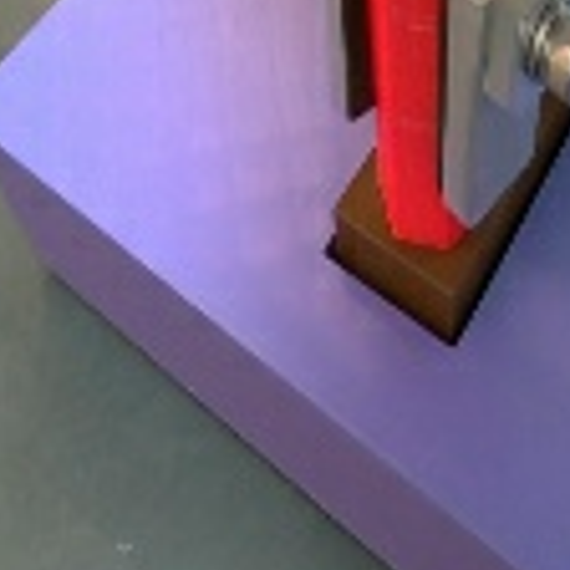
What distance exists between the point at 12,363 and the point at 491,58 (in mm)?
169

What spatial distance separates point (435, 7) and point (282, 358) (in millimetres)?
65

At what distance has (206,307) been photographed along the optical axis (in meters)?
0.173

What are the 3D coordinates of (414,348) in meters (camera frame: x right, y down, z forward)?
(0.027, 0.010, 0.161)

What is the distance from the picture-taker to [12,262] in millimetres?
255

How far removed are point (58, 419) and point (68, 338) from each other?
0.020 m

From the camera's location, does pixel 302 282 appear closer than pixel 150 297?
Yes

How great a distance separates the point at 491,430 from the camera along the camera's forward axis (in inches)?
5.94

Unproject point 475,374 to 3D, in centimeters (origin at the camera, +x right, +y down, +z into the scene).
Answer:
(3.9, 1.3, 15.7)

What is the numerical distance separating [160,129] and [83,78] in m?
0.025

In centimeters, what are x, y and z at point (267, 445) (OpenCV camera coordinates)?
(-0.4, 3.0, 20.2)

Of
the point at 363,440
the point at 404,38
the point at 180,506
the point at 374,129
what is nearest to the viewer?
the point at 404,38

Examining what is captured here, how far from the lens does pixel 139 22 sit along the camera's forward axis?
0.212 m

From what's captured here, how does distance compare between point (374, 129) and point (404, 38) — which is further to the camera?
point (374, 129)

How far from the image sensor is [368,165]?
6.70 inches

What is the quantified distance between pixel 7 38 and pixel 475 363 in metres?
0.211

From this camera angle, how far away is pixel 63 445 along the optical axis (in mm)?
225

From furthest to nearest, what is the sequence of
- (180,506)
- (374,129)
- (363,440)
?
(180,506)
(374,129)
(363,440)

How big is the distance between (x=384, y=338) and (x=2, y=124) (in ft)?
0.345

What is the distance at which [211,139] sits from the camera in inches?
7.57

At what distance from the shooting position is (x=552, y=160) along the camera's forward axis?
176 millimetres

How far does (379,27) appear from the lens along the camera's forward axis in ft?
0.437
